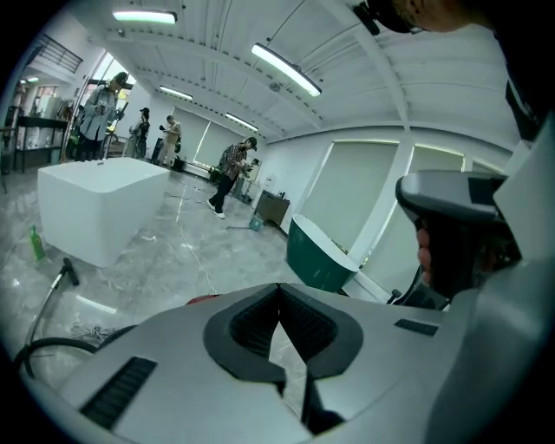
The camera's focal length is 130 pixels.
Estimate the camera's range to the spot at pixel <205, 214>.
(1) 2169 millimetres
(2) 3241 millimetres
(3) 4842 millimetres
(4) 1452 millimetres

1

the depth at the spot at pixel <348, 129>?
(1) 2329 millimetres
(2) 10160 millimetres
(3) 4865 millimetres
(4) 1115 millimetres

1

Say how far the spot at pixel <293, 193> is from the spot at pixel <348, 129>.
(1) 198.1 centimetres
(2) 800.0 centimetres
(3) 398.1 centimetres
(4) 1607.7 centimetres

1

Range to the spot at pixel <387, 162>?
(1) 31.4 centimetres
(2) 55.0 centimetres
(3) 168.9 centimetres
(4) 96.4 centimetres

3

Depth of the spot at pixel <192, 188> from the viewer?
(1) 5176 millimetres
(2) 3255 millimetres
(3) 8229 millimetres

2

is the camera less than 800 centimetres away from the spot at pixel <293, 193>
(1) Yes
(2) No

1

